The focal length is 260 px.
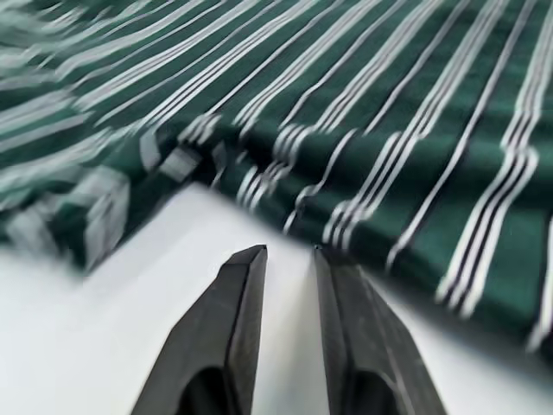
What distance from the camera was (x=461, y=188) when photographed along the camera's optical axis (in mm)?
97

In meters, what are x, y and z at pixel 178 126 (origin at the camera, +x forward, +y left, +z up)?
(0.132, 0.053, 0.050)

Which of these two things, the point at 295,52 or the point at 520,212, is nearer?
the point at 520,212

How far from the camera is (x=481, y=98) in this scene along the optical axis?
128mm

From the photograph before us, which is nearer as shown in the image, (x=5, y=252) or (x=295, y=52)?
(x=5, y=252)

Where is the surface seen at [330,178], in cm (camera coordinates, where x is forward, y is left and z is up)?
(11.5, -2.1, 2.1)

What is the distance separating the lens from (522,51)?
0.15 m

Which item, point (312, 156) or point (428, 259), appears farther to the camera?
point (312, 156)

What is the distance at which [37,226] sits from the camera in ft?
0.36

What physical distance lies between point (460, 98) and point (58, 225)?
0.638ft

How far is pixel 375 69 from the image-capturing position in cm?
15.2

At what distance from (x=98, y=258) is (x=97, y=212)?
0.02 meters

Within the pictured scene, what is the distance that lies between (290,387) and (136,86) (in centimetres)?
18.9

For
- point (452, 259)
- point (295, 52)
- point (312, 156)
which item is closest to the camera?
point (452, 259)

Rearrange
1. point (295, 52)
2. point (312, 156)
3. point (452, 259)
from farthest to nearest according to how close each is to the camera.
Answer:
1. point (295, 52)
2. point (312, 156)
3. point (452, 259)

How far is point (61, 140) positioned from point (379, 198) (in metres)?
0.17

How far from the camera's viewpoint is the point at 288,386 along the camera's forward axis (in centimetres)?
8.5

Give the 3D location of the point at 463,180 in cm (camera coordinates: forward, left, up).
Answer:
(9.7, -6.7, 1.7)

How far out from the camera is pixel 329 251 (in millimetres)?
86

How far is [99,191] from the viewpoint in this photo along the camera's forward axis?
0.12 metres

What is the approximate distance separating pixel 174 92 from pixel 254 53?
6.1cm

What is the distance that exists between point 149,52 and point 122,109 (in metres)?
0.07

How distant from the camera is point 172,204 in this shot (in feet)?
0.43
